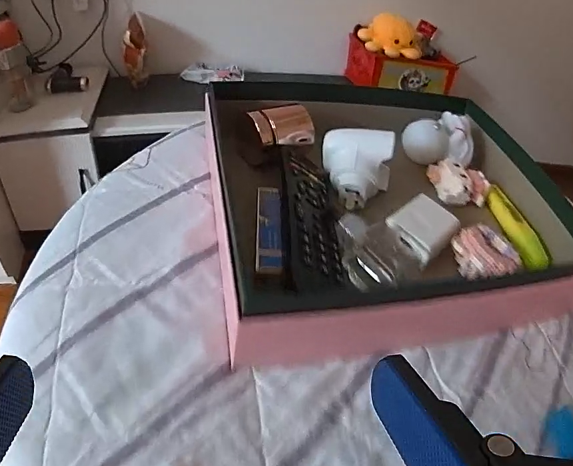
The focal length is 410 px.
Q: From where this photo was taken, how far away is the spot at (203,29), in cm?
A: About 116 cm
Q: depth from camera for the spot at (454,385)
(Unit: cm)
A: About 22 cm
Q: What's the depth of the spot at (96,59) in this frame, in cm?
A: About 112 cm
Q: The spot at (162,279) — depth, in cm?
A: About 24 cm
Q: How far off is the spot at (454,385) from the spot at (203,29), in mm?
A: About 1231 mm
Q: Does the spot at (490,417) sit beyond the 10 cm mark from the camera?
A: Yes
